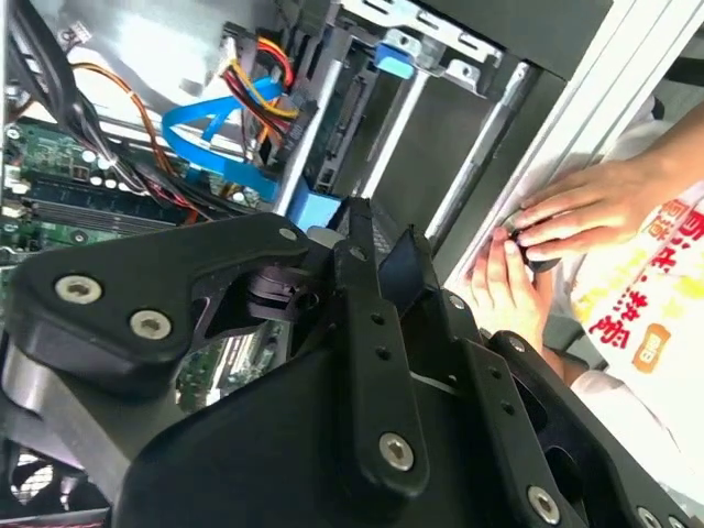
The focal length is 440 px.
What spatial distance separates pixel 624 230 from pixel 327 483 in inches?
18.91

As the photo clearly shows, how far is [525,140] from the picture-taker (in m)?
0.218

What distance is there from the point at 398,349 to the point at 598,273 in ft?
2.356

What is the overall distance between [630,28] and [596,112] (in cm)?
7.9

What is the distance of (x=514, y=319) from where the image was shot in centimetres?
52.9

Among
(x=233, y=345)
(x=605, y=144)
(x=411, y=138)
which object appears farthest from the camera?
(x=605, y=144)

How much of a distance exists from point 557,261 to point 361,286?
44.9 cm

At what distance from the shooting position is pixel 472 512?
67 millimetres

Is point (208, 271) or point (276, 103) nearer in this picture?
point (208, 271)

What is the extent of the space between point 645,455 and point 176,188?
27.87 inches

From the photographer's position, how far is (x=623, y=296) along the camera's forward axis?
0.669m

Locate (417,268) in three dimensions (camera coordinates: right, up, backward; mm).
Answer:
(22, -2, -140)

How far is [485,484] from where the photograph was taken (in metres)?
0.071

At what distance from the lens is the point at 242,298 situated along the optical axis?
0.108 meters

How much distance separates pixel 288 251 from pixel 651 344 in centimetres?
69.5

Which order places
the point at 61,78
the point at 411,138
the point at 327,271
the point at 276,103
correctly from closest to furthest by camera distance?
the point at 327,271 → the point at 61,78 → the point at 276,103 → the point at 411,138

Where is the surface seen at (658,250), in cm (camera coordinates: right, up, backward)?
(45.4, 1.7, -63.5)

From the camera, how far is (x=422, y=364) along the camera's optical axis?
113 mm

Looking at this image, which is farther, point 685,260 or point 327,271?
point 685,260

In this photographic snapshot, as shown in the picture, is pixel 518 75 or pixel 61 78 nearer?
pixel 61 78

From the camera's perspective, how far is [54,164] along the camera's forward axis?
298mm

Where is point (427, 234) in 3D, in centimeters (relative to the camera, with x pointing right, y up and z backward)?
(4.3, 1.5, -24.3)

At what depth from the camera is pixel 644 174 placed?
18.16 inches
